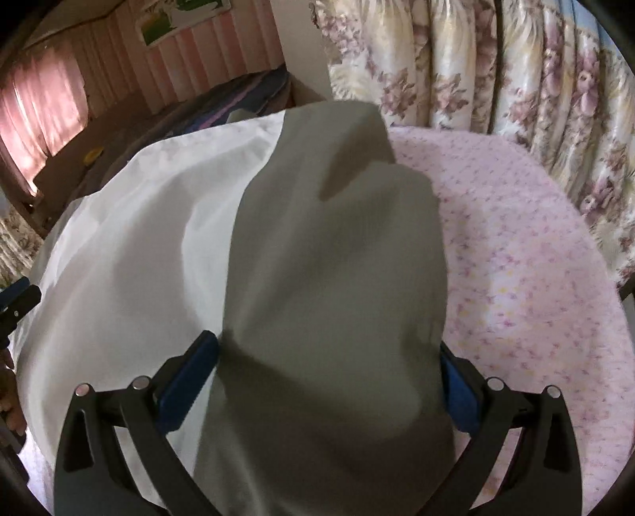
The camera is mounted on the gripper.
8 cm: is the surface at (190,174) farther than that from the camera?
yes
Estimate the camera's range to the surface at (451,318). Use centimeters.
about 11.5 cm
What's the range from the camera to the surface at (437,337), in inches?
about 3.7 in
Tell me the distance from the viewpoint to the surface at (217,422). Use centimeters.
about 8.4 cm
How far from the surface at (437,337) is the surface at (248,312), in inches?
about 3.4 in
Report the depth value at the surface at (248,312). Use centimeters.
about 10.5 cm
